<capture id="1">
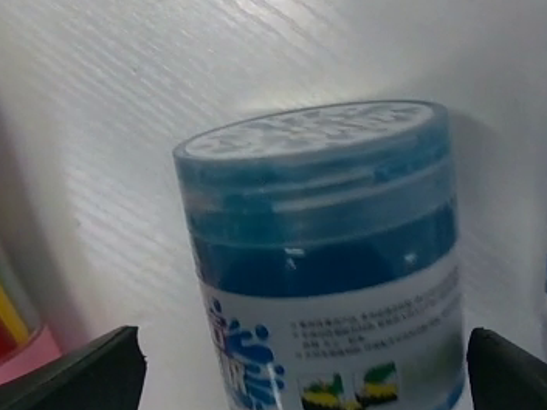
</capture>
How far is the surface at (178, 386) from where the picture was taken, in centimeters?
20.5
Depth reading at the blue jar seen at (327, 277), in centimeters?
12.0
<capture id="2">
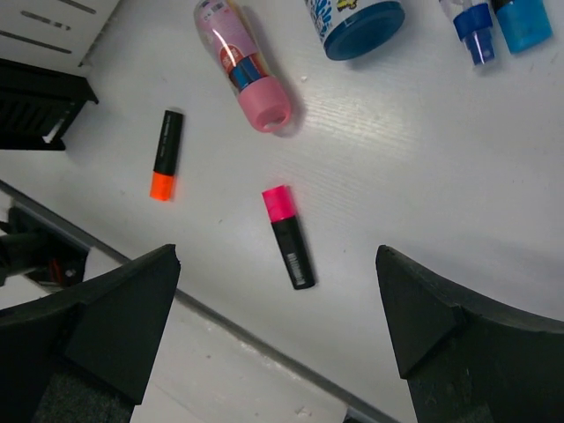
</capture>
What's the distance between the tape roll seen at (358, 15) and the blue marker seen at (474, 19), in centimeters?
8.3
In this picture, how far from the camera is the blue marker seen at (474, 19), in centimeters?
24.2
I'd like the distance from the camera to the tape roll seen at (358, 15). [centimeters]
23.9
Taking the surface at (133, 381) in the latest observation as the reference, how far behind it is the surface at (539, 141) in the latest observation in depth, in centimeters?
14.4
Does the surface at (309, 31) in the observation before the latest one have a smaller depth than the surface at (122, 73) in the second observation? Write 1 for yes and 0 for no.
1
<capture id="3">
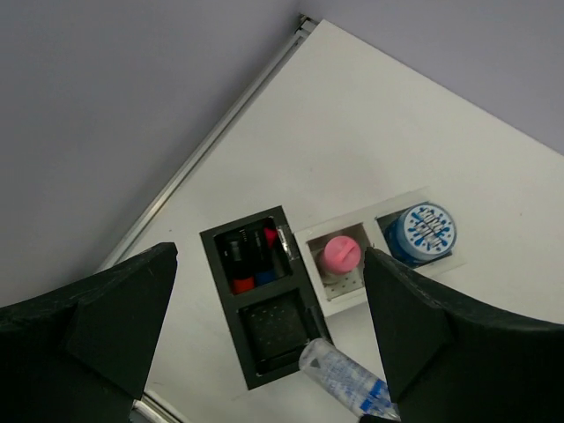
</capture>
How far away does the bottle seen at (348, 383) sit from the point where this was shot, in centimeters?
25.4
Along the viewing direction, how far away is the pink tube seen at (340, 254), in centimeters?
38.9
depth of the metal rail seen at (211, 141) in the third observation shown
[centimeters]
60.7
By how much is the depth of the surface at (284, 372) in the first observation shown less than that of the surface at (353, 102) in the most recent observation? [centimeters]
49.6
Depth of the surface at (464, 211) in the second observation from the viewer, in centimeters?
28.0
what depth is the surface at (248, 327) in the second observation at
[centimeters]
39.1
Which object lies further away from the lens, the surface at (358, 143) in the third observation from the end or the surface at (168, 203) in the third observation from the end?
surface at (168, 203) in the third observation from the end
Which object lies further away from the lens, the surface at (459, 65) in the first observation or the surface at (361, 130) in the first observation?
surface at (459, 65) in the first observation
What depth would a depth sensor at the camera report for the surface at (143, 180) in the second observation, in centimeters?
43.6
